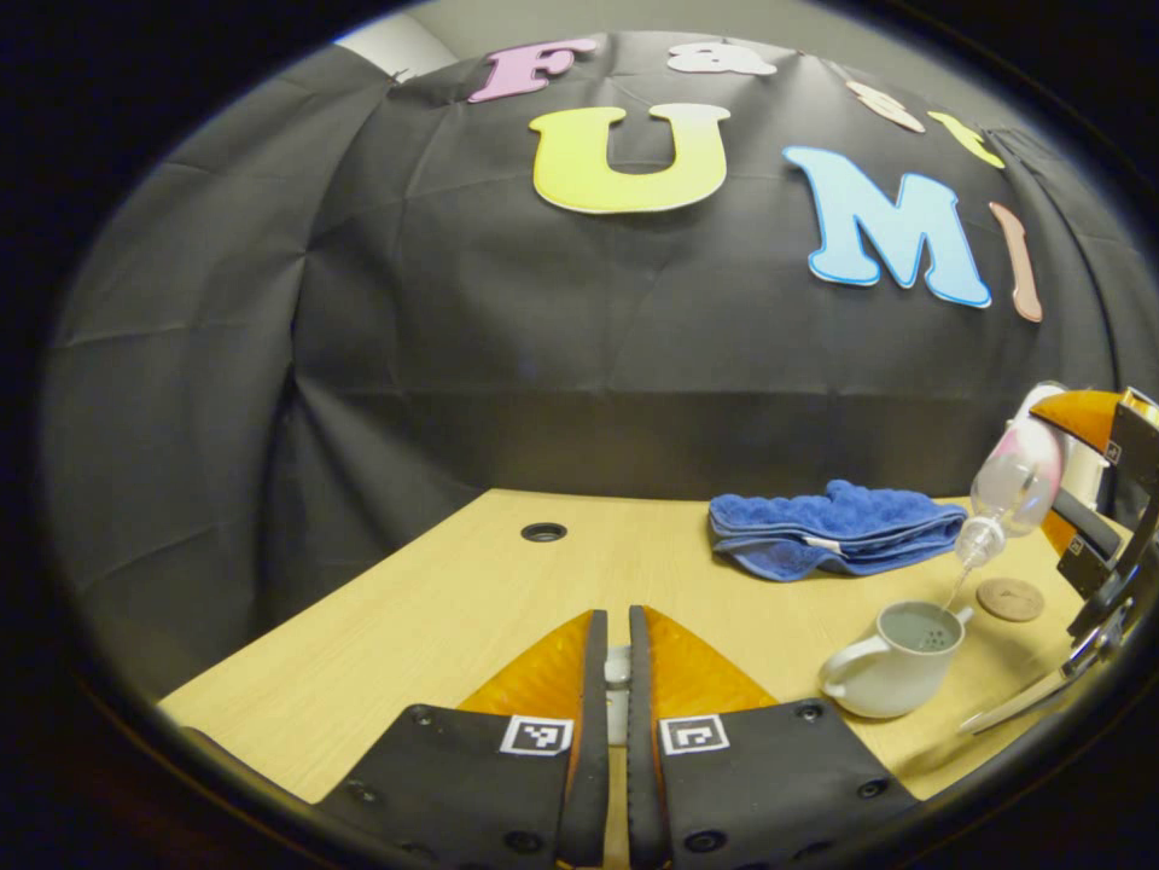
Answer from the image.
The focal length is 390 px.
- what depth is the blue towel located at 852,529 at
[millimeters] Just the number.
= 382
